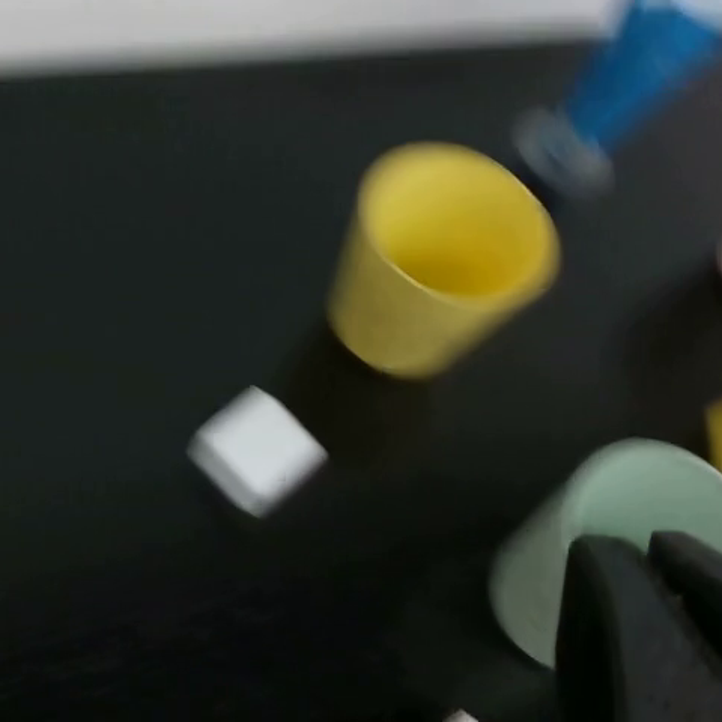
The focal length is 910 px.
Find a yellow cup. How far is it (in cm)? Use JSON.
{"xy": [452, 247], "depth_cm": 43.0}
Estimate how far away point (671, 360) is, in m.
0.479
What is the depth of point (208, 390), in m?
0.413
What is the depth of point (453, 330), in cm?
38.4
